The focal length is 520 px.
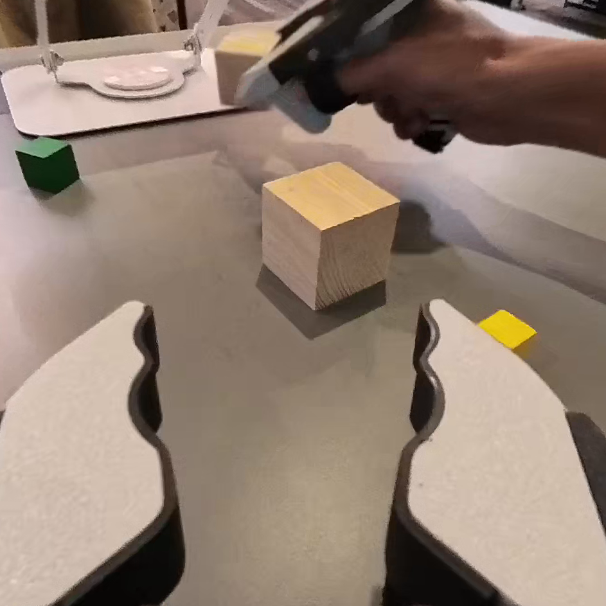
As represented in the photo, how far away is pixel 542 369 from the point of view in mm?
251

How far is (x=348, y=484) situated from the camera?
197mm

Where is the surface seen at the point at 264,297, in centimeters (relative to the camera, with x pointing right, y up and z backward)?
(-2.1, 0.1, -28.1)

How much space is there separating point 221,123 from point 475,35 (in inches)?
8.80

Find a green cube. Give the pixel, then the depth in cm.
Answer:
(47, 163), 34.0 cm

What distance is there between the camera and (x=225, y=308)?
0.272 metres

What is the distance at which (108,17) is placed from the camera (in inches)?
60.50

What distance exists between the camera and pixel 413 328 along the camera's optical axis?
268 millimetres

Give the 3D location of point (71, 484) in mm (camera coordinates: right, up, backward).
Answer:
(-34, -27, -73)

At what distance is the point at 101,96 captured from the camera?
0.472 m

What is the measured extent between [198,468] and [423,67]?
10.09 inches

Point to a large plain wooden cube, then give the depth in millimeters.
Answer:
(326, 235), 246 millimeters

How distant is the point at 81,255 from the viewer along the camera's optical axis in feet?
0.986

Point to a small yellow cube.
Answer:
[508,330]

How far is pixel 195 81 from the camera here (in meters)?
0.511
